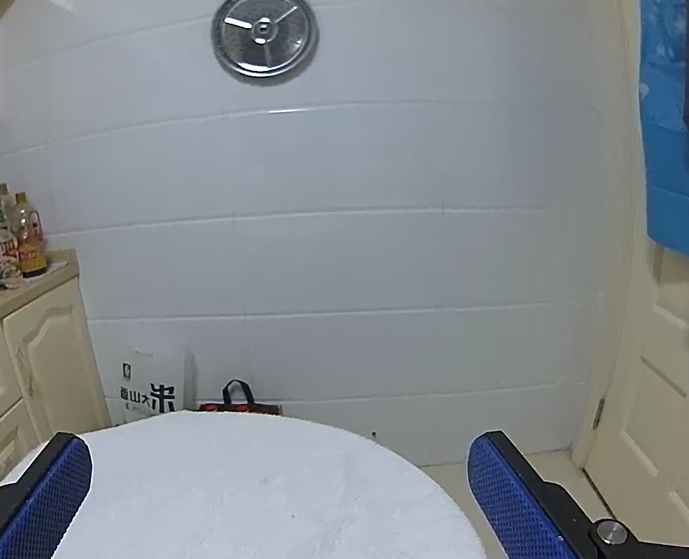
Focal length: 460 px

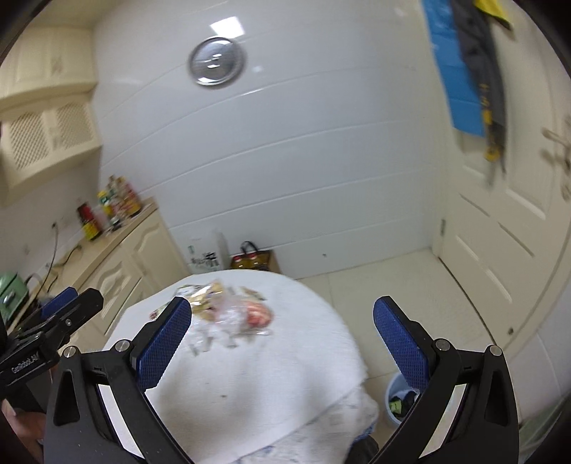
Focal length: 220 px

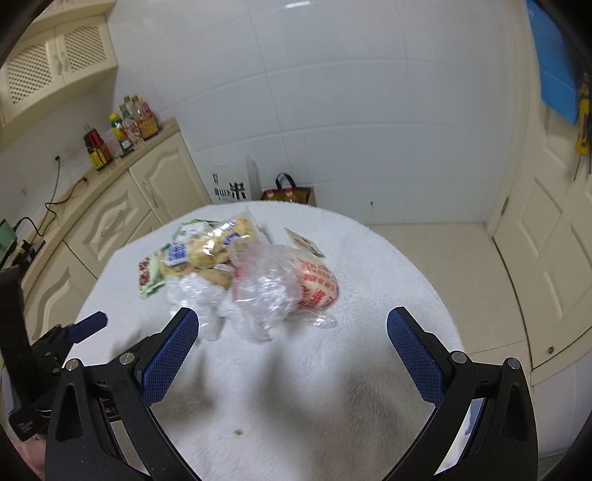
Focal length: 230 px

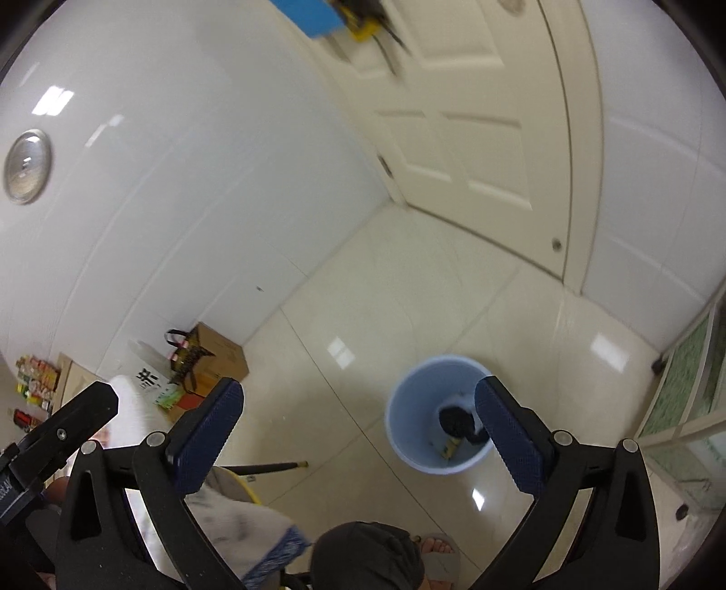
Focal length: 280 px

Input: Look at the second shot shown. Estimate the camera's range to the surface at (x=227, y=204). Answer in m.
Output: 1.18 meters
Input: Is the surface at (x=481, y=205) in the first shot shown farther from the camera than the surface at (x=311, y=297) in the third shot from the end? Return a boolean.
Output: True
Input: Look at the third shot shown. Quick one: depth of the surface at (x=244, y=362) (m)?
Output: 0.18 meters
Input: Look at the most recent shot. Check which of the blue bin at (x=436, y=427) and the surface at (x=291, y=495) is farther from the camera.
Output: The surface at (x=291, y=495)
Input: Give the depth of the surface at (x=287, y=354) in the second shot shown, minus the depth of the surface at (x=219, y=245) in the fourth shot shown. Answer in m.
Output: -0.74 meters
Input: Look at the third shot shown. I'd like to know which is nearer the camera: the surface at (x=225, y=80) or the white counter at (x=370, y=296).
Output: The white counter at (x=370, y=296)
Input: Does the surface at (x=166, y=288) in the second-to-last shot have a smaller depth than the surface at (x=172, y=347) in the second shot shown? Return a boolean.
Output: False
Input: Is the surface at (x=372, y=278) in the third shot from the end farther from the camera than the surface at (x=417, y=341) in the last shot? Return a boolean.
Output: True
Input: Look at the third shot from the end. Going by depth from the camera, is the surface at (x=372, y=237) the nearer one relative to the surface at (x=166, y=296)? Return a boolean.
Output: False
